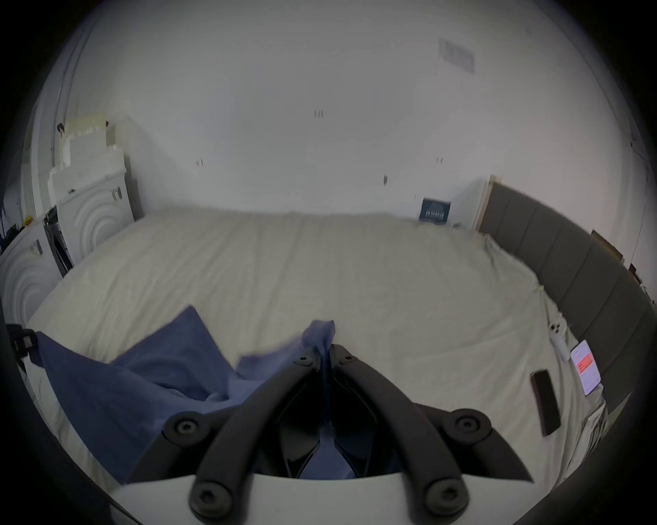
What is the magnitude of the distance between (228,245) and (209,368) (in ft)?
1.389

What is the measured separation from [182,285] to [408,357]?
1.724 ft

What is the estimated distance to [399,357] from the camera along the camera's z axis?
11.70 inches

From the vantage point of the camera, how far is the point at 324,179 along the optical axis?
86.2cm

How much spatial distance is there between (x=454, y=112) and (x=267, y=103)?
89.7 centimetres

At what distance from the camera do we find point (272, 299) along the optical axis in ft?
1.295

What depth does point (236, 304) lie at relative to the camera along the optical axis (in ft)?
1.223

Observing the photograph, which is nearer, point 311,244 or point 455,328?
point 455,328

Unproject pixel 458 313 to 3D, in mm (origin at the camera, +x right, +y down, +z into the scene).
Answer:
(300, 116, 376)

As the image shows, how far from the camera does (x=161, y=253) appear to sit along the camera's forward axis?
0.502 m

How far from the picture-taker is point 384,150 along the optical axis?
78.0cm

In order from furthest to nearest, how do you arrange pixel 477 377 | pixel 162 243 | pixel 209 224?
pixel 209 224 → pixel 162 243 → pixel 477 377

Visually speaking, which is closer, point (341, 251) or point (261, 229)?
point (341, 251)

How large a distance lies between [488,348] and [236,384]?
474mm

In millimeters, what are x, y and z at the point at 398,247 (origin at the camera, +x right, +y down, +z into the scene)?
(232, -53, 623)

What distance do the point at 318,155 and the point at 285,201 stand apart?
0.903 feet

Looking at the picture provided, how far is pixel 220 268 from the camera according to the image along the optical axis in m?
0.468

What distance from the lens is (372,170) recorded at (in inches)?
32.83

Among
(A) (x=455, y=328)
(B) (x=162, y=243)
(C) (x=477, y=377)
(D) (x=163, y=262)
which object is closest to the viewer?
(C) (x=477, y=377)

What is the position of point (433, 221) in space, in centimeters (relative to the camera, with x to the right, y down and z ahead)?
(57.2, -22.6, 95.3)

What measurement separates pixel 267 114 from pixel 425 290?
37.03 inches

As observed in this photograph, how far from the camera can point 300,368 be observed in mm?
80

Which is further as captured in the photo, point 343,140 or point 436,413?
point 343,140
